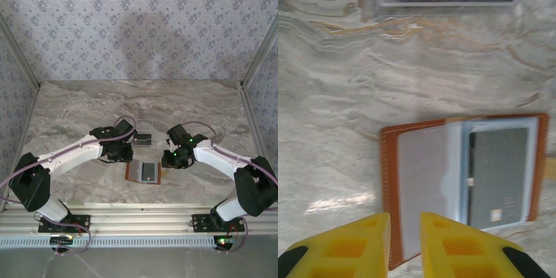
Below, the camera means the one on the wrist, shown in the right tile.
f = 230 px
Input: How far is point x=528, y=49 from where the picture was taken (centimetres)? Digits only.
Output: 19.1
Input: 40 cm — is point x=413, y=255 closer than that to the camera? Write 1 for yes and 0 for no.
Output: 1
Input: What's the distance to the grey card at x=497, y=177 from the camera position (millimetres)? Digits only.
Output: 192
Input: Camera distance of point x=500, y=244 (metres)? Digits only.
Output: 0.066
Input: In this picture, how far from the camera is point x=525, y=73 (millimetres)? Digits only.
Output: 195
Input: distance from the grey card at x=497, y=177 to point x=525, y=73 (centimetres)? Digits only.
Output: 8.9
